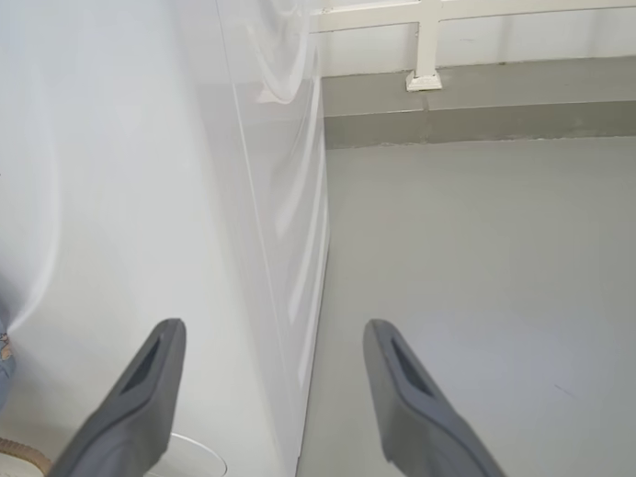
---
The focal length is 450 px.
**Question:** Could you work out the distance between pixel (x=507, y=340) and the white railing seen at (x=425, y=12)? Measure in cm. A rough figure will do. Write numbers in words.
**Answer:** Sixty-five centimetres.

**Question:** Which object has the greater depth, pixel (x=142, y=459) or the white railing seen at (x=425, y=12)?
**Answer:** The white railing seen at (x=425, y=12).

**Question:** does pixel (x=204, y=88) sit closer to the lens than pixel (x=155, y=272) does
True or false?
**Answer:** True.

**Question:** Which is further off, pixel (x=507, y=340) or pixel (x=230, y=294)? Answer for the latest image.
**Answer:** Pixel (x=507, y=340).

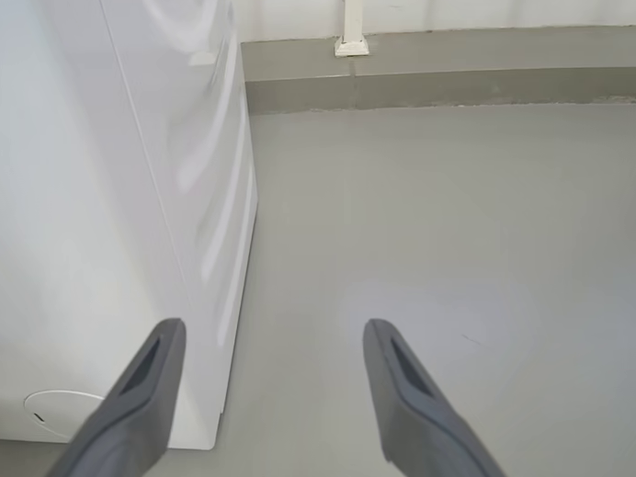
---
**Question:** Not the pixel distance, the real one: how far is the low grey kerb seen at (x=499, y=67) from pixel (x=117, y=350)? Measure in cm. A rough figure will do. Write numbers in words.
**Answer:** Ninety centimetres.

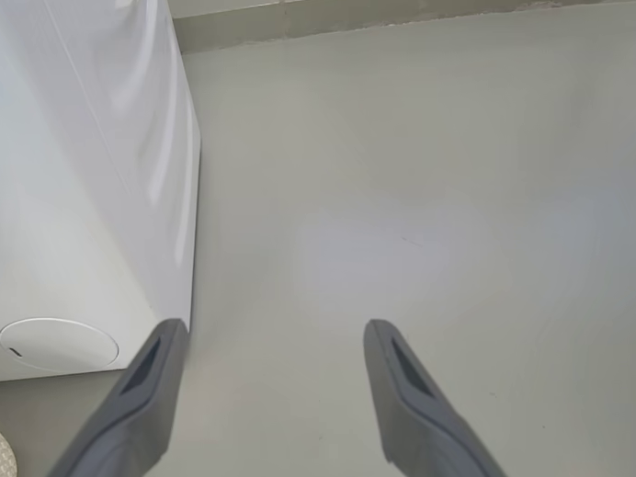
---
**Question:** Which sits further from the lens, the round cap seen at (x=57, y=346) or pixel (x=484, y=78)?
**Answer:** Pixel (x=484, y=78).

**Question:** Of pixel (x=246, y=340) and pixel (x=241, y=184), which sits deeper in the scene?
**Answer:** Pixel (x=241, y=184).

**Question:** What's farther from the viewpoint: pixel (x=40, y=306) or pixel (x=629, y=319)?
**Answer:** Pixel (x=629, y=319).

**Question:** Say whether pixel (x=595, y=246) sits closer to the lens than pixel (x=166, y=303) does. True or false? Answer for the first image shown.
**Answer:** False.

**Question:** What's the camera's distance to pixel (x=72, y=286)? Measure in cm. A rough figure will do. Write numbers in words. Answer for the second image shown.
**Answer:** Twenty-six centimetres.

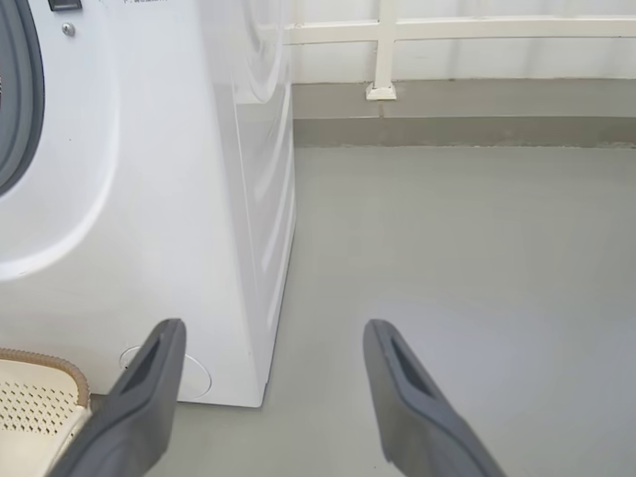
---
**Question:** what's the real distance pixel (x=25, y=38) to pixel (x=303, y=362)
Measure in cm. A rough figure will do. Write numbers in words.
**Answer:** Forty-eight centimetres.

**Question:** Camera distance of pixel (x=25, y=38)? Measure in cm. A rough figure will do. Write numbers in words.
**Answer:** Thirty centimetres.

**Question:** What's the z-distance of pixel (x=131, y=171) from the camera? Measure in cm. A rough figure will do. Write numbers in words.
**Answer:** Thirty-four centimetres.

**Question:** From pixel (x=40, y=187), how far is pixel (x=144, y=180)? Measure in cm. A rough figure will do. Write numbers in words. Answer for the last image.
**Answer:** Twelve centimetres.

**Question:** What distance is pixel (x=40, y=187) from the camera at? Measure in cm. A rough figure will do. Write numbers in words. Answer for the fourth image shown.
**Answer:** Thirty-eight centimetres.

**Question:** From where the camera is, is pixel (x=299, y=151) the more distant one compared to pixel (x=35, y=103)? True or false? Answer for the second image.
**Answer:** True.

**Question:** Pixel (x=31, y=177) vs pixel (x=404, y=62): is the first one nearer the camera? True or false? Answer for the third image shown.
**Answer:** True.

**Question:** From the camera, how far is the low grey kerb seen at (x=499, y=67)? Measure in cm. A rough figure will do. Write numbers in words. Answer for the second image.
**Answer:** Ninety-three centimetres.

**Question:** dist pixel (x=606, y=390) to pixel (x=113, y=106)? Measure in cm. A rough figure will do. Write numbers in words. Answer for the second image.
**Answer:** Fifty-three centimetres.

